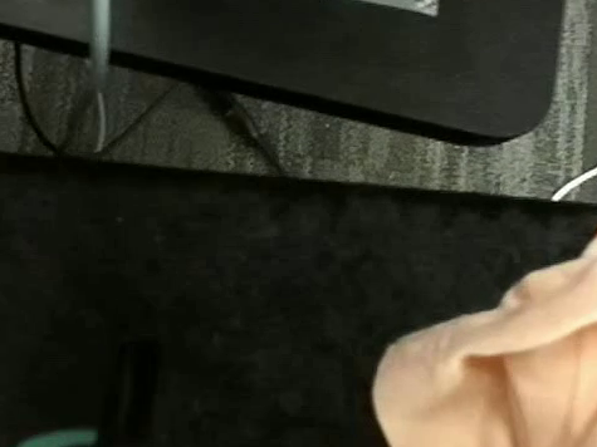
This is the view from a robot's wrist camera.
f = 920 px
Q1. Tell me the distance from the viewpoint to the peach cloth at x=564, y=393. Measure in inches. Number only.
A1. 8.9

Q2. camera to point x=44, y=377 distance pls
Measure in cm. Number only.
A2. 21.2

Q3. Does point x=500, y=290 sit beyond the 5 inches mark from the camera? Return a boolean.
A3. true

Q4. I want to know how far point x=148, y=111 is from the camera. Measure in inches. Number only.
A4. 46.5

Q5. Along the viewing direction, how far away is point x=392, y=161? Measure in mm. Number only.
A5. 1277

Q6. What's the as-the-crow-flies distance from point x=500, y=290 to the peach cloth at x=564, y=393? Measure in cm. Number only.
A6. 3.8

